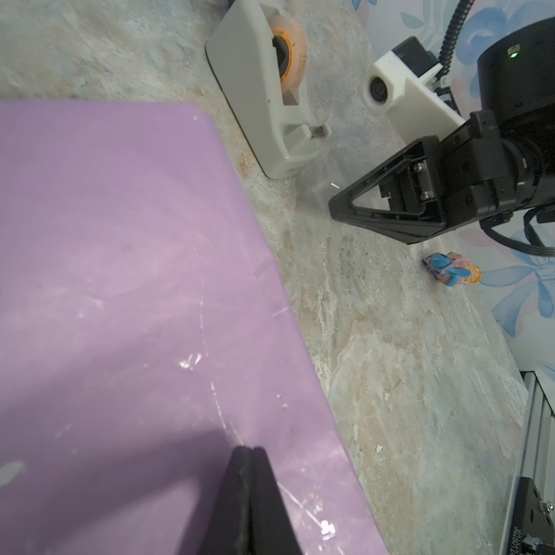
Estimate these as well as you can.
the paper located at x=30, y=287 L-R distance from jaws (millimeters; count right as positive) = -50
